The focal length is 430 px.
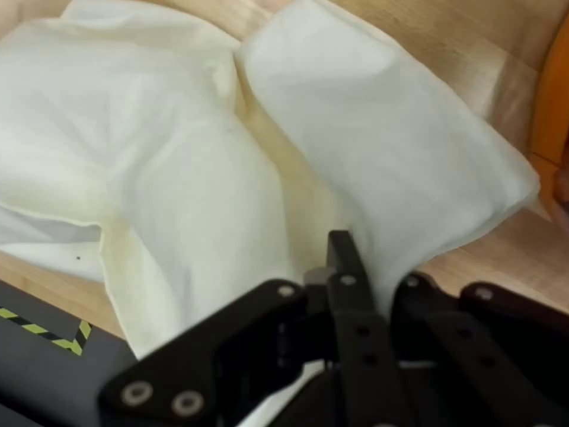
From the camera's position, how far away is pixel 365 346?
0.091 m

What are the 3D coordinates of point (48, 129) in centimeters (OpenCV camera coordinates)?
(-11.2, -4.0, 20.5)

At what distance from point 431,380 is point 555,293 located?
33.0 centimetres

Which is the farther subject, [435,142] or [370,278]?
[435,142]

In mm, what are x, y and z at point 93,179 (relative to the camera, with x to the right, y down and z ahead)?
(-92, -16, 207)

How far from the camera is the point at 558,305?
1.191ft

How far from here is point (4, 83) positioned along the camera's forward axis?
20.3cm

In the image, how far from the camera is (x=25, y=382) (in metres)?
1.956

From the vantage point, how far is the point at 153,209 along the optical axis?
7.63 inches

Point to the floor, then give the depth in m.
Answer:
(27, 374), 1.933 m

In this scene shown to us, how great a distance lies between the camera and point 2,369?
6.340ft

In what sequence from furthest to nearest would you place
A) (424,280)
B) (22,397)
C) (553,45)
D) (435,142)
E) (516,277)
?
(22,397) > (516,277) > (553,45) > (435,142) > (424,280)

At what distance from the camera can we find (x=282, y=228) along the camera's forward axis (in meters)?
0.179

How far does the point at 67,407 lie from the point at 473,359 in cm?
234.8

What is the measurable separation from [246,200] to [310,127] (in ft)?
0.134

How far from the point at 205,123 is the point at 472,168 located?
0.365 ft

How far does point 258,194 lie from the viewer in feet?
0.599

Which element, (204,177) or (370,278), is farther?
(204,177)
